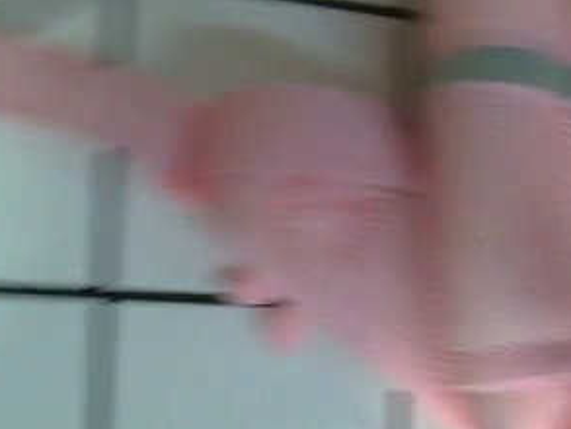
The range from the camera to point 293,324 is 0.25 metres.
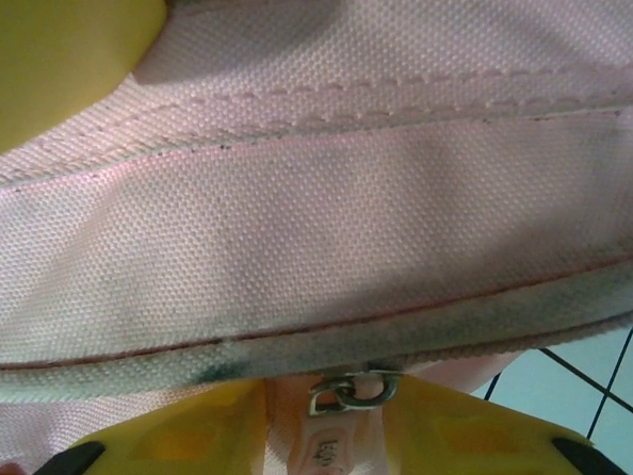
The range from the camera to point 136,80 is 0.06 metres.
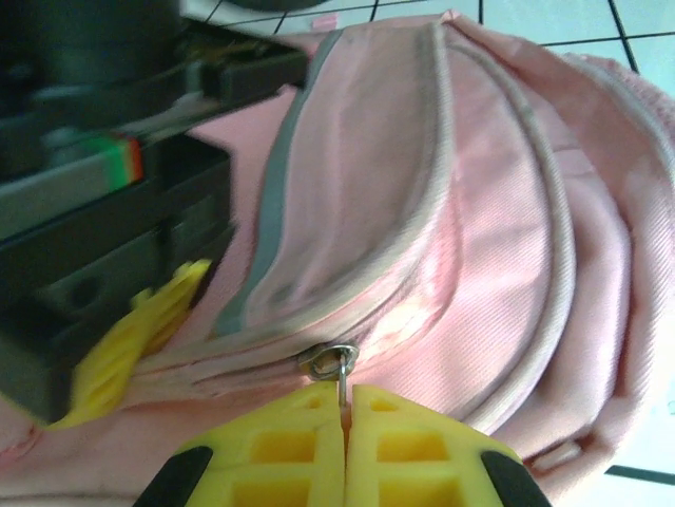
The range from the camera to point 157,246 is 0.08 metres.
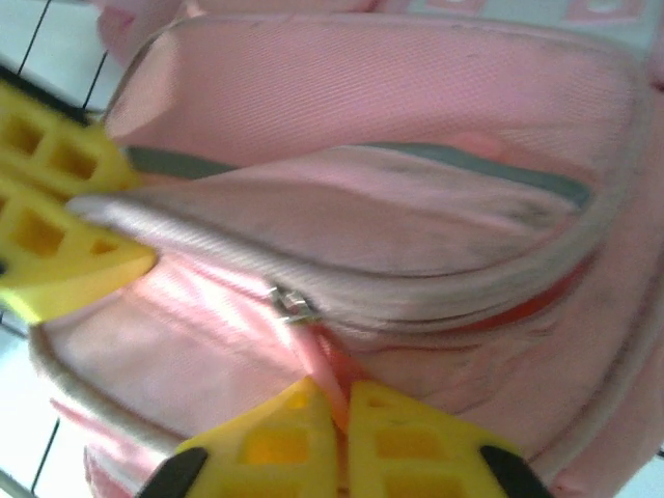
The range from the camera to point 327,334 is 0.09 metres.
